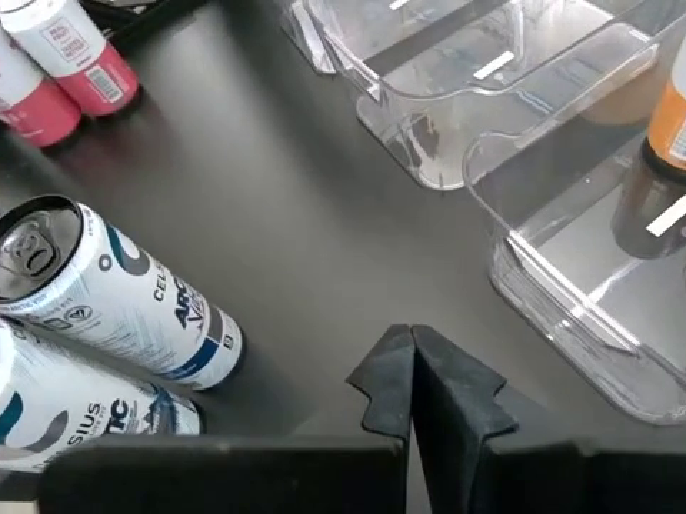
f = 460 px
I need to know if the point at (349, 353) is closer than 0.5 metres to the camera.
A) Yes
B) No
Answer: A
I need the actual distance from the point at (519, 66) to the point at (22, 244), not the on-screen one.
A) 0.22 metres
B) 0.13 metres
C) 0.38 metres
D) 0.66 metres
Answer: C
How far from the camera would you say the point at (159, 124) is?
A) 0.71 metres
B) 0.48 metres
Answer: B
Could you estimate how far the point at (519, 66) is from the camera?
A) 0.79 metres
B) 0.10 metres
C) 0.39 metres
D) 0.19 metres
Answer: C
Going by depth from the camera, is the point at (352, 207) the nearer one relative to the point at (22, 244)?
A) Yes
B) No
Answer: B
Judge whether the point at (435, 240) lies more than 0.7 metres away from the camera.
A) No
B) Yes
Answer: A
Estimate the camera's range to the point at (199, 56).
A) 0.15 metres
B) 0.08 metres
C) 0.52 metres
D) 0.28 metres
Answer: C
